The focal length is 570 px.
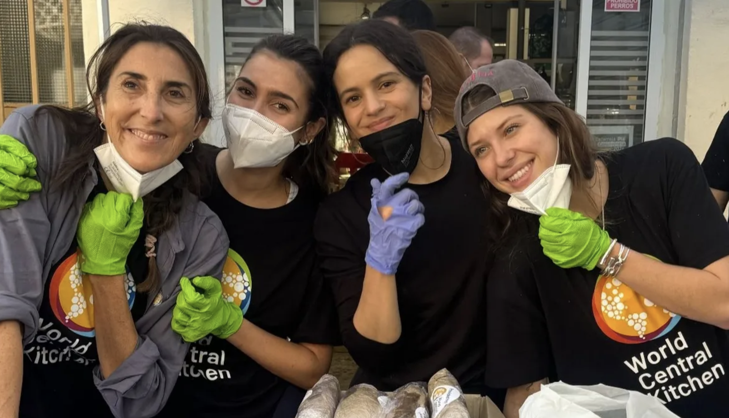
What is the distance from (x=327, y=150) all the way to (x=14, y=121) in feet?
3.54

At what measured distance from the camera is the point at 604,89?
16.7 feet

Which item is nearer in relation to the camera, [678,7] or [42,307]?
[42,307]

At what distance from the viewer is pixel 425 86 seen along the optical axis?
205cm

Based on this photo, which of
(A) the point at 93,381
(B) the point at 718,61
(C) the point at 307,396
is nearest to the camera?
(C) the point at 307,396

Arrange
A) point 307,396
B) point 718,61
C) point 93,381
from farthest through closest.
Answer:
point 718,61 > point 93,381 > point 307,396

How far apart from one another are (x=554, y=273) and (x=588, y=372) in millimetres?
309

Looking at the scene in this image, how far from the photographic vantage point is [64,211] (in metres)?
1.60

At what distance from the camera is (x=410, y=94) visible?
6.39 feet

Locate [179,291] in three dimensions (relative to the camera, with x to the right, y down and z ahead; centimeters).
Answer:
(-57, 26, 177)

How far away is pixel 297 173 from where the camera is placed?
2.26 m

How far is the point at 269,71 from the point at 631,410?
1.54 m

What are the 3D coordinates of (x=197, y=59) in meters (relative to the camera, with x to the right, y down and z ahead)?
(-0.54, -0.49, 1.85)

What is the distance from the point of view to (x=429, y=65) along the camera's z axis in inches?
103

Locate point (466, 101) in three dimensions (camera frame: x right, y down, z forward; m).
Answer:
(0.32, -0.34, 1.78)

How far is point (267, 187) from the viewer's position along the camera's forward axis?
2178 mm

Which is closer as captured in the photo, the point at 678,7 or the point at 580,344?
the point at 580,344

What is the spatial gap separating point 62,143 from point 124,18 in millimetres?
2972

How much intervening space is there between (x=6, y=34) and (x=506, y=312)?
4804 mm

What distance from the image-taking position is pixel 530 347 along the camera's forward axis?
5.74 feet

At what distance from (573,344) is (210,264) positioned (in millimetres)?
1159

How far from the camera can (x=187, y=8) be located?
4.30 metres

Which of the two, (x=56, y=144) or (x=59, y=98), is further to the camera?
(x=59, y=98)
